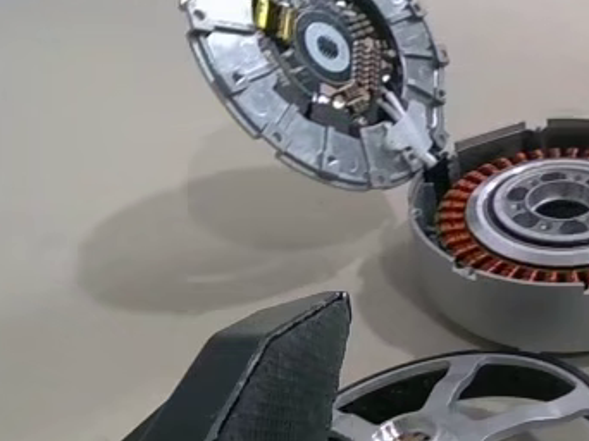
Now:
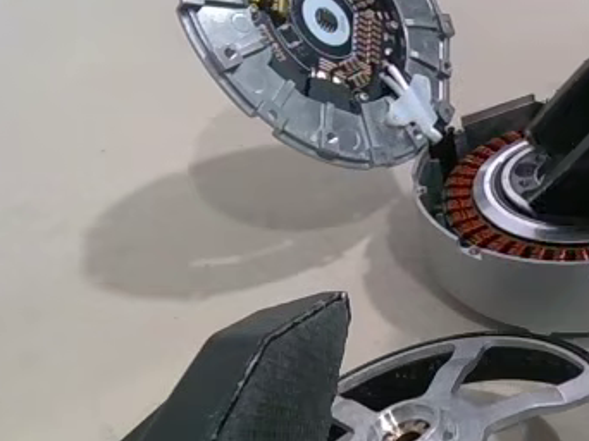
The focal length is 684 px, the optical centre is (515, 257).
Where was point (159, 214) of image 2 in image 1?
[153, 231]
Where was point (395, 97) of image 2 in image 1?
[392, 122]
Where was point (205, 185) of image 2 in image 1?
[199, 202]
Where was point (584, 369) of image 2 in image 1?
[576, 386]
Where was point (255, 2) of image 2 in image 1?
[262, 29]
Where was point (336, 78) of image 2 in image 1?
[336, 103]
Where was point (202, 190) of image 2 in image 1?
[195, 207]
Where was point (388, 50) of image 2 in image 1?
[385, 77]
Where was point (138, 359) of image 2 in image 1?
[133, 373]
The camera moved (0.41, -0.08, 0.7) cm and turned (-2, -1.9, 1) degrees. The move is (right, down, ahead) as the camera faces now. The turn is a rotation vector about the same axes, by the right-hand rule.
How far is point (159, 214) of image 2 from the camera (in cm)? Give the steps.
Same point in image 1: (153, 231)
Lens distortion: small
Without the rotation = (153, 231) rotated by (2, 1.9, -1) degrees = (180, 214)
Disparity in x = 180 - 159 = 21 px
Pixels from centre = 180 - 515 = -335 px
Depth = (focal length * move right - pixels from centre * move ahead) / disparity = (684 * 0.41 - (-335) * 0.7) / 21 = (280.44 - (-234.5)) / 21 = 514.94 / 21 = 24.5 cm
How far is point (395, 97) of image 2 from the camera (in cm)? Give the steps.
Same point in image 1: (392, 122)
Lens distortion: small
Without the rotation = (392, 122) rotated by (2, 1.9, -1) degrees = (412, 100)
Disparity in x = 412 - 395 = 17 px
Pixels from centre = 412 - 515 = -103 px
Depth = (focal length * move right - pixels from centre * move ahead) / disparity = (684 * 0.41 - (-103) * 0.7) / 17 = (280.44 - (-72.1)) / 17 = 352.54 / 17 = 20.7 cm
